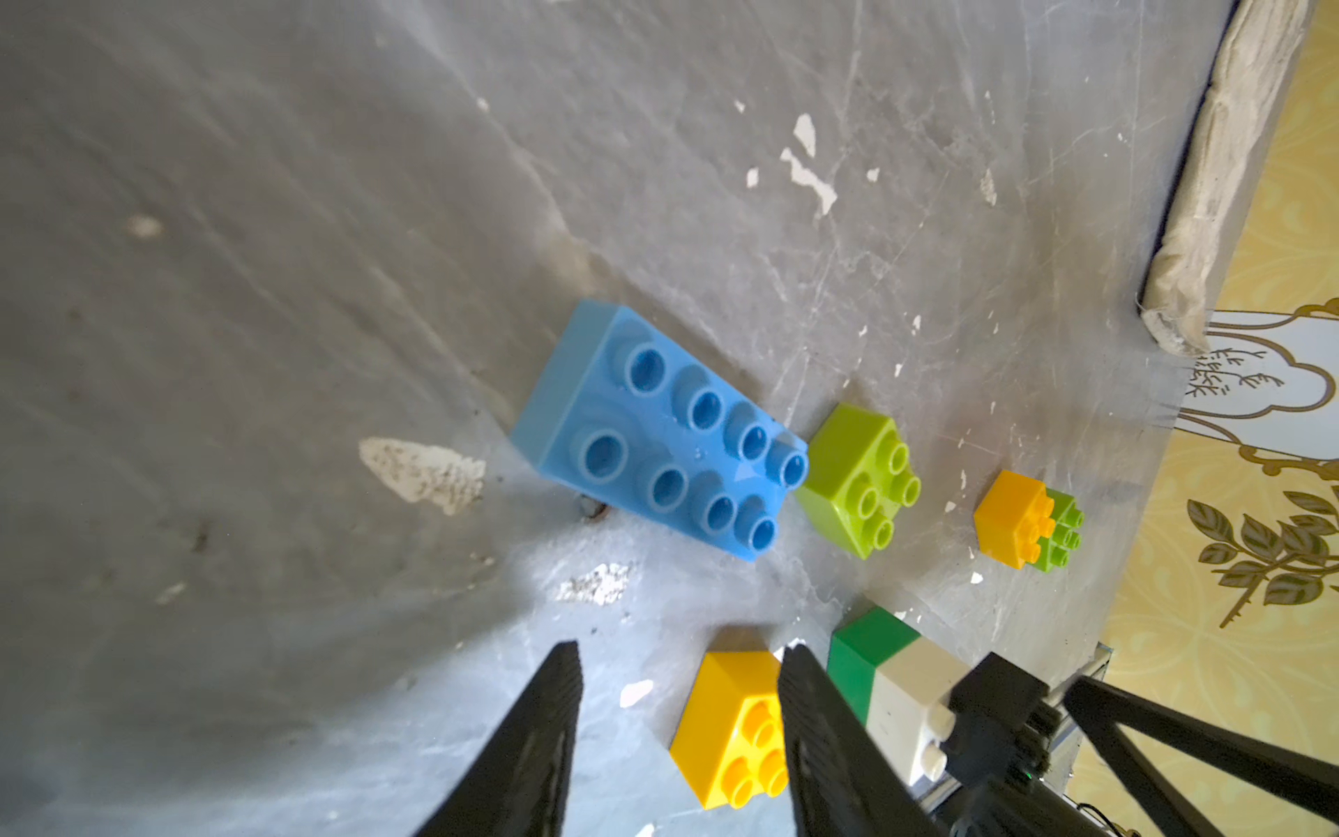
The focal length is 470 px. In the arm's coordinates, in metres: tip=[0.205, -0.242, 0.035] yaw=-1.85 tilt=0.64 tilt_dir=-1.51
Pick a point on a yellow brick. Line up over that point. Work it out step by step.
Yellow brick: at (728, 713)
Where the gripper would land: (608, 597)
Gap right in the image: about 0.029 m
Gap up in the image: about -0.039 m
Image right, in the arm's axes = (cos(yaw), sin(yaw)) = (cos(-1.85), sin(-1.85)) = (-0.276, -0.961)
Image up, in the arm's axes = (-sin(yaw), cos(yaw)) = (0.961, -0.276)
Move = gap right * image right + gap up * image up = 0.029 * (-0.276, -0.961) + (-0.039) * (0.961, -0.276) = (-0.045, -0.017) m
Goal = tip + move = (0.205, -0.242) + (-0.045, -0.017) = (0.160, -0.259) m
Length of the move = sqrt((-0.045)^2 + (-0.017)^2) = 0.048 m
Lined up before moving (within 0.02 m)? 0.048 >= 0.02, so no
